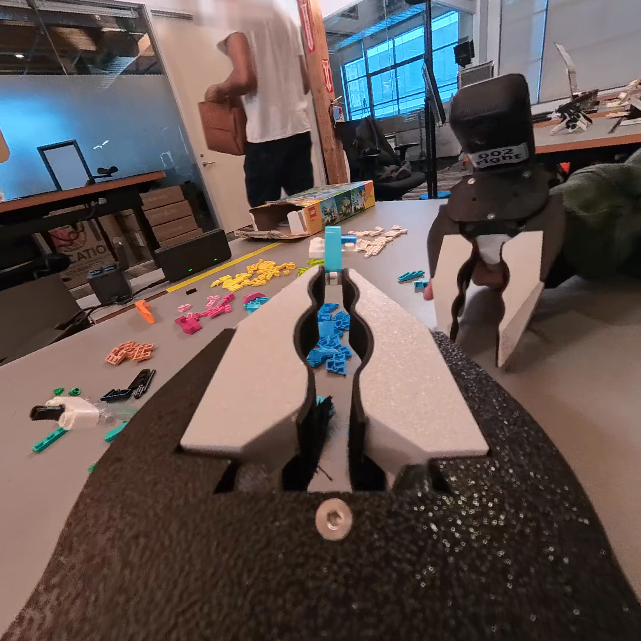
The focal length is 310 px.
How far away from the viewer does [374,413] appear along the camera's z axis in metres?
0.072

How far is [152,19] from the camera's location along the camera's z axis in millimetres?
3163

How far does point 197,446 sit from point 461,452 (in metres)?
0.054

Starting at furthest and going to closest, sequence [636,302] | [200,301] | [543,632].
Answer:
[200,301], [636,302], [543,632]

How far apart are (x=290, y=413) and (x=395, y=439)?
0.077ft

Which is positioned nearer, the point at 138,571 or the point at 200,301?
the point at 138,571

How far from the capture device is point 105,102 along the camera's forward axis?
3118mm

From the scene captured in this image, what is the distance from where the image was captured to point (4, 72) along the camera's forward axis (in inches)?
104.22

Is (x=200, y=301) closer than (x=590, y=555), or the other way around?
(x=590, y=555)

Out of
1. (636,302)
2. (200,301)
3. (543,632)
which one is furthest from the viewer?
(200,301)

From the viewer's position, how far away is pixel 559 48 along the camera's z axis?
7.357 ft

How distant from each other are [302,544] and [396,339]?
0.057m

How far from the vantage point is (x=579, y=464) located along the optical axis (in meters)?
0.157

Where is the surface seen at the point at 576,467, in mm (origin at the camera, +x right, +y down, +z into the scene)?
(128, 72, 156)

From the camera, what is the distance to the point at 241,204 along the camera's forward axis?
173.04 inches

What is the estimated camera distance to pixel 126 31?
3086mm

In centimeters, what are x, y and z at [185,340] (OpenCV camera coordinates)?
(-15.0, 2.0, 35.9)

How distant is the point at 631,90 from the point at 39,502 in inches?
106.14

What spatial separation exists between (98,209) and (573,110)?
253.4cm

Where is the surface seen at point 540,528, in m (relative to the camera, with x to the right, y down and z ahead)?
(0.037, 0.034, 0.053)

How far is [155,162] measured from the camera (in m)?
3.555

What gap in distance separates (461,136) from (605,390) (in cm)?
18.8
